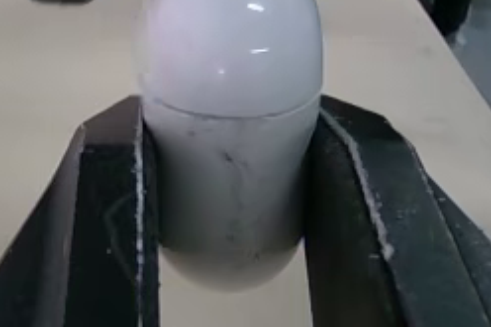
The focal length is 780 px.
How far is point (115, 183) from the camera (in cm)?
7.3
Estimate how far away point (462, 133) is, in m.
0.30
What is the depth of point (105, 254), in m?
0.07
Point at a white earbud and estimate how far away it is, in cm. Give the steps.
Pixel: (230, 24)
Edges: (141, 88), (319, 88)
Apparent size = 319 - 141 = 178 px
Physical size ≈ 1.8 cm
Distance = focal length * physical size / apparent size = 780 * 1.8 / 178 = 7.9 cm
